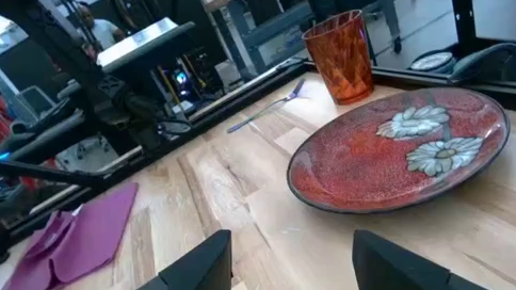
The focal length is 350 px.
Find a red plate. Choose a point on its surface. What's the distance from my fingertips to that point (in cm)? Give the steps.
Where the fingertips would meet: pixel (296, 246), depth ~ 10.9 cm
Red plate: pixel (405, 149), depth ~ 35.8 cm
Ahead = object depth - fingertip depth = 35.8 - 10.9 = 24.9 cm
Right of the fingertips ~ 13.8 cm
Down from the fingertips ~ -5.8 cm
Straight-line distance = sqrt(ahead**2 + right**2 + down**2) = sqrt(24.9**2 + 13.8**2 + (-5.8)**2) = 29.1 cm
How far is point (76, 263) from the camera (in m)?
0.493
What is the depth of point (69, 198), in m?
0.711
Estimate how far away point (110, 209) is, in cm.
61.0
